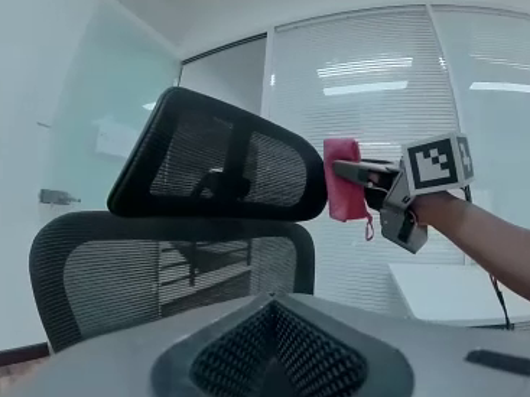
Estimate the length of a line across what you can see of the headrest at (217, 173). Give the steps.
Physical size ≈ 16.5 cm
Opposite edges: (216, 217), (219, 100)
Size in pixels = √((219 − 216)² + (217 − 100)²) = 117 px
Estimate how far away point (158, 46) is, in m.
1.572
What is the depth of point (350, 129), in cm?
114.6
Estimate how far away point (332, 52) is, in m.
1.239
